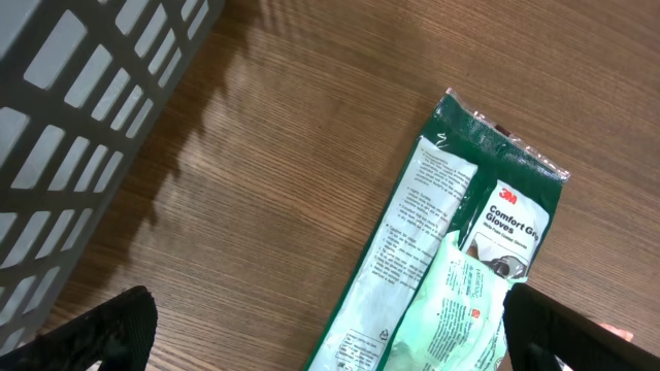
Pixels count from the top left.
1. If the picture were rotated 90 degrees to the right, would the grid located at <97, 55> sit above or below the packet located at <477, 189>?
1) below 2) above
2)
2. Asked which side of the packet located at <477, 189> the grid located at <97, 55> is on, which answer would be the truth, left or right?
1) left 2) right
1)
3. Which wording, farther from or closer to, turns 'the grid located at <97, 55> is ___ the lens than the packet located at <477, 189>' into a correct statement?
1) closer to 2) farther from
1)
